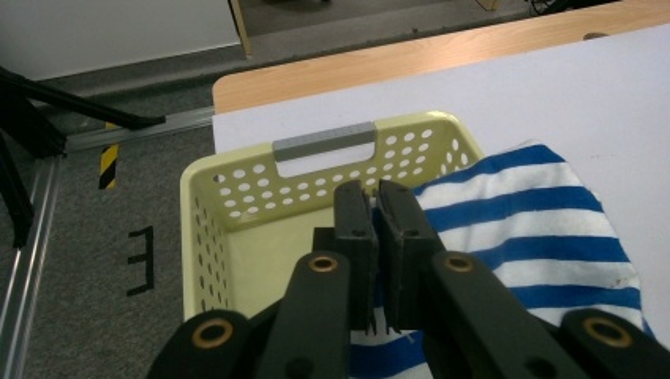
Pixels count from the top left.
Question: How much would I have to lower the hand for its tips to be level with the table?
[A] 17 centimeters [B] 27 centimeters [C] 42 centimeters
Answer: A

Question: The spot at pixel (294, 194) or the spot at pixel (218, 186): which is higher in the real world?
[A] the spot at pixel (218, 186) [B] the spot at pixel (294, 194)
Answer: A

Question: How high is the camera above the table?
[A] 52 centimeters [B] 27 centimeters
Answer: B

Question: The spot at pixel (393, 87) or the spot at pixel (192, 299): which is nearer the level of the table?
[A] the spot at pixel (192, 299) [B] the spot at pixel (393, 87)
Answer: B

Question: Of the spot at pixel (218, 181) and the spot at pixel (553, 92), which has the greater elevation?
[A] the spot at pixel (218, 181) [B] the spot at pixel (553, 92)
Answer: A

